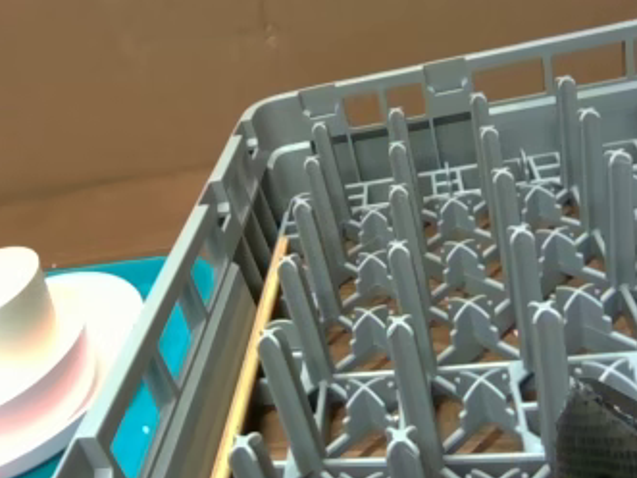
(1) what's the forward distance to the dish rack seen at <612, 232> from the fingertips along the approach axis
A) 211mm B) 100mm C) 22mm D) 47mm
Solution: A)
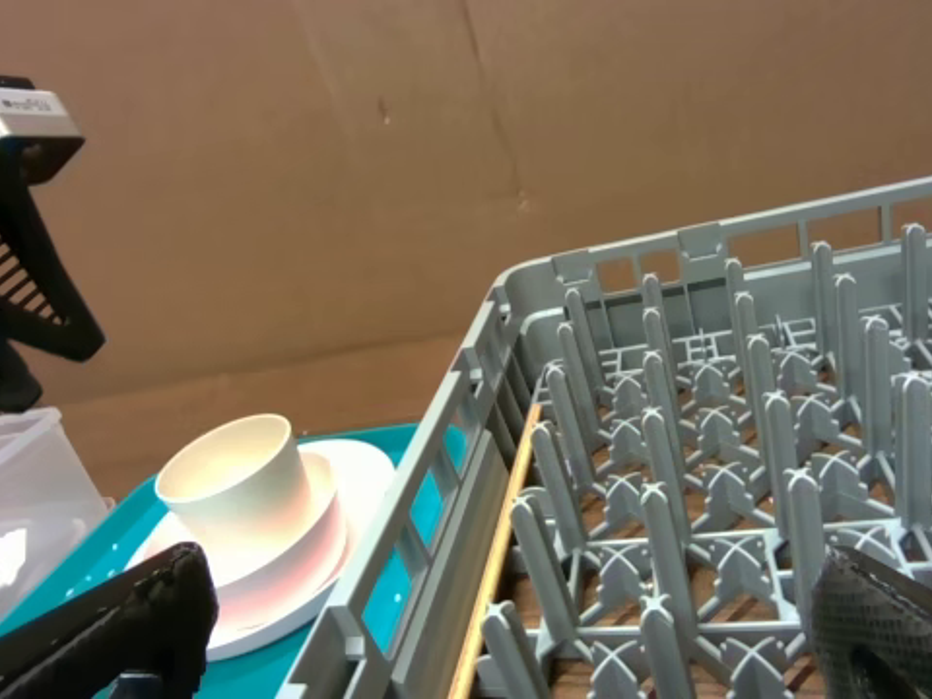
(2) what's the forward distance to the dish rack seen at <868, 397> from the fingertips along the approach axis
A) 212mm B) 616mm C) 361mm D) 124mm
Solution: A)
